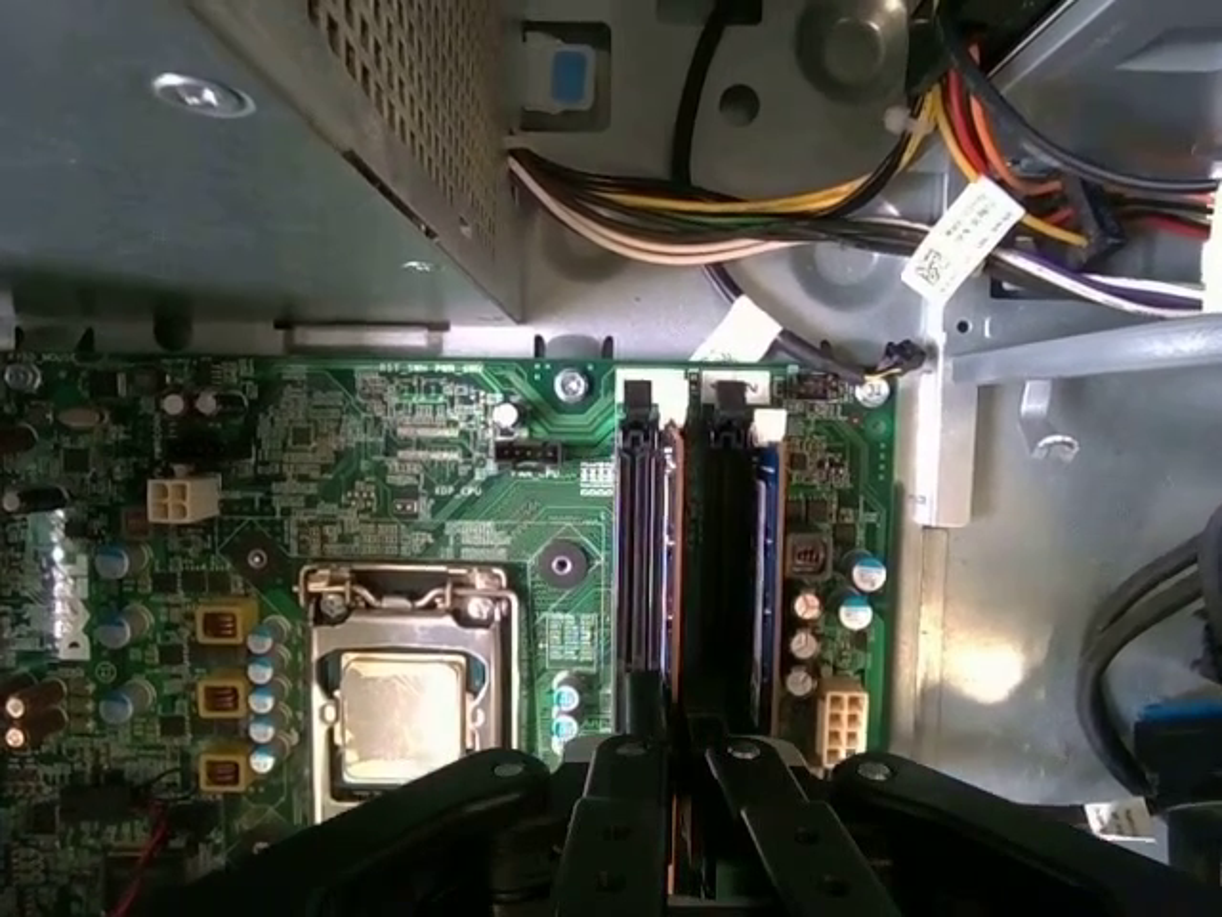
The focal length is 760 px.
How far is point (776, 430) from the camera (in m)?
0.163
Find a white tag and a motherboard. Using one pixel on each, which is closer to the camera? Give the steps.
White tag: at (978, 220), depth ≈ 15.1 cm
Motherboard: at (302, 581), depth ≈ 18.1 cm
Compare the depths: 15.1 < 18.1
Answer: white tag
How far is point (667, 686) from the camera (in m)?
0.159
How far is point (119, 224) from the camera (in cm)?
9.1
